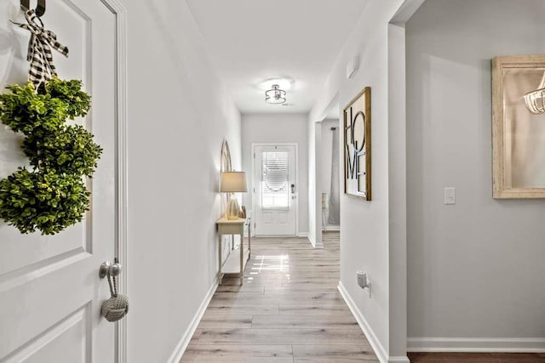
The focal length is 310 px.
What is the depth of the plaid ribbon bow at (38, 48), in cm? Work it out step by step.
Opposite edges: (13, 23), (56, 72)
Actual size ≈ 17.5 cm
Size in pixels = √((56 − 13)² + (72 − 23)²) = 65 px
Depth = focal length × actual size / size in pixels = 310 × 17.5 / 65 = 83.5 cm
